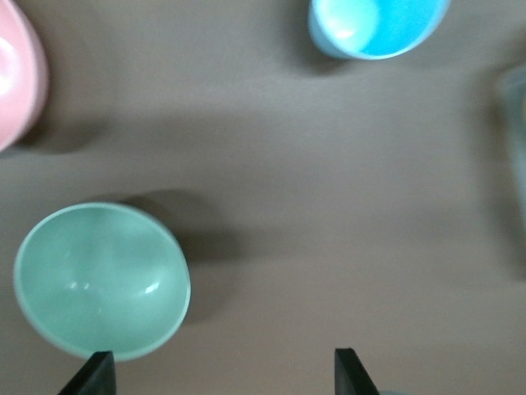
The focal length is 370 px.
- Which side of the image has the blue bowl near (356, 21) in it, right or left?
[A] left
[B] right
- B
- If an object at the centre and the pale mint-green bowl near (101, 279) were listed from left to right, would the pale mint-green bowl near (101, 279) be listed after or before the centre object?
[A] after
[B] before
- B
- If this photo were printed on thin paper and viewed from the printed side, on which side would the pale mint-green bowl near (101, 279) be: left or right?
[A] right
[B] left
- B
